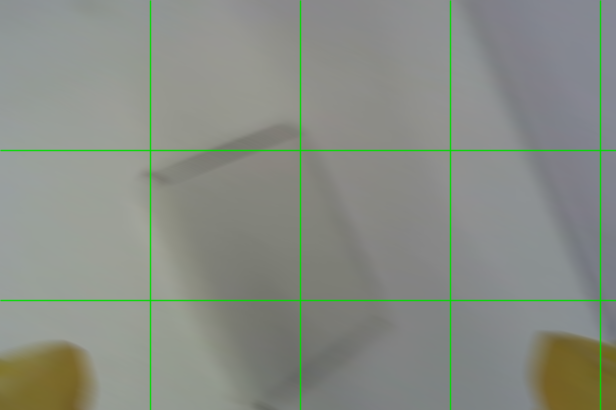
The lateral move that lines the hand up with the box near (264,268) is three centimetres to the left.
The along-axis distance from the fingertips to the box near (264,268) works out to nineteen centimetres.
